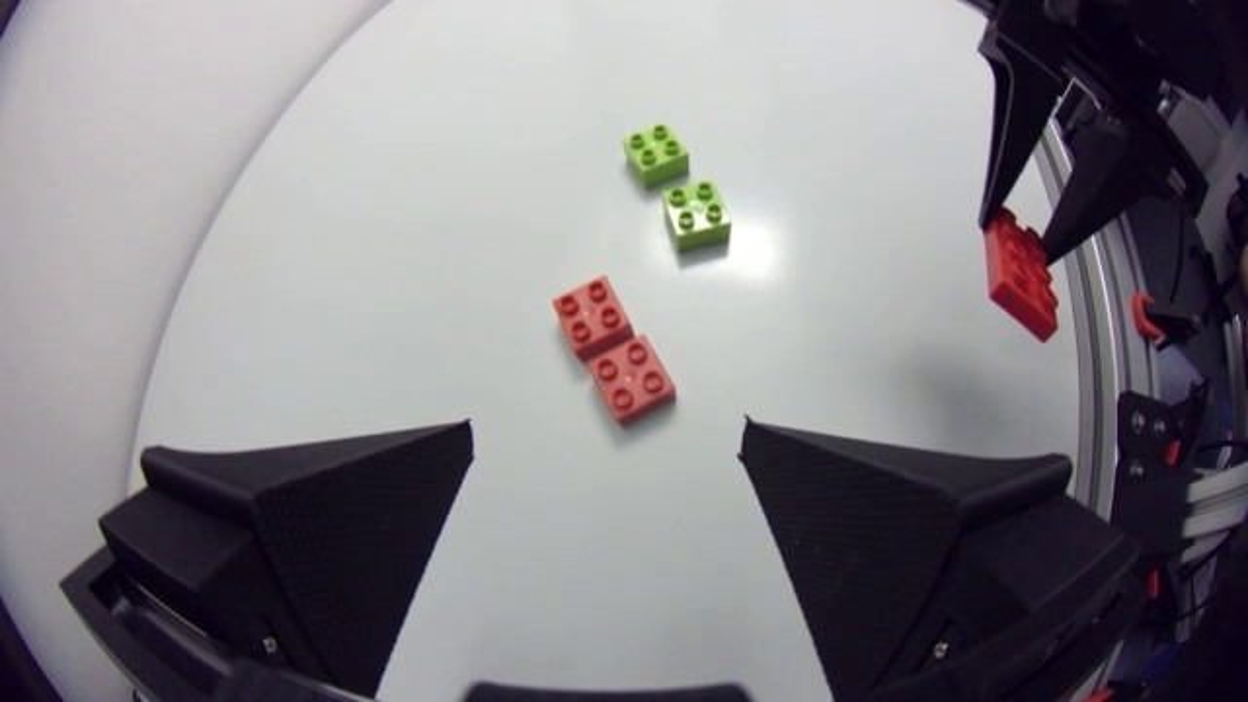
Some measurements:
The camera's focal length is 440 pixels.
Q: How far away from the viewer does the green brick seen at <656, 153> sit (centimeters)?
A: About 25.1cm
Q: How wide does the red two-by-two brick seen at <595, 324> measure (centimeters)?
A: About 3.0cm
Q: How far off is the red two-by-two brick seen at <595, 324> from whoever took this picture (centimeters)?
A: About 21.8cm
